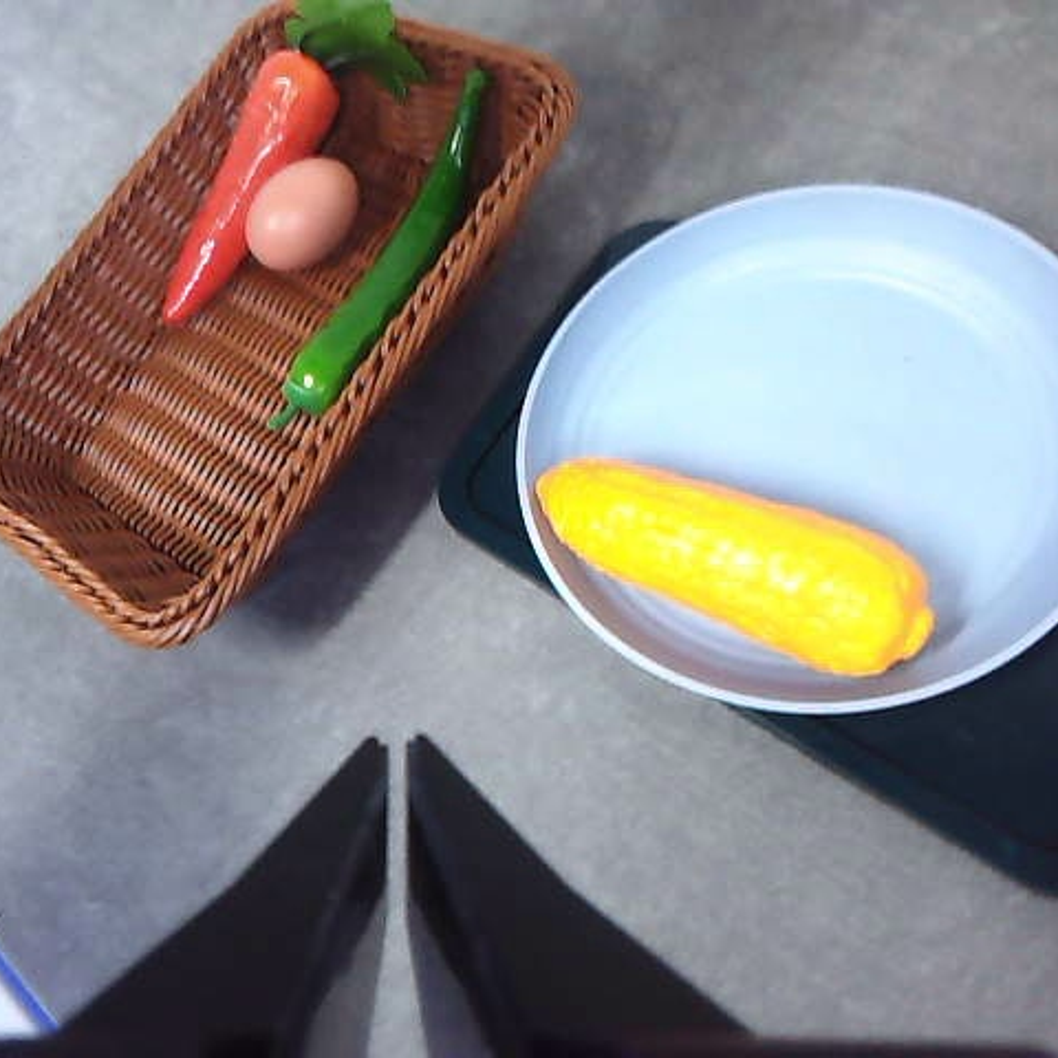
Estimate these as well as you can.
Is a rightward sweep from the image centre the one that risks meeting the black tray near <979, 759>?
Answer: yes
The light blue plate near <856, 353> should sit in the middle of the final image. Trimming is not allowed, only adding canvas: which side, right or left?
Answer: right
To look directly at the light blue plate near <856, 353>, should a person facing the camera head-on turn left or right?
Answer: left
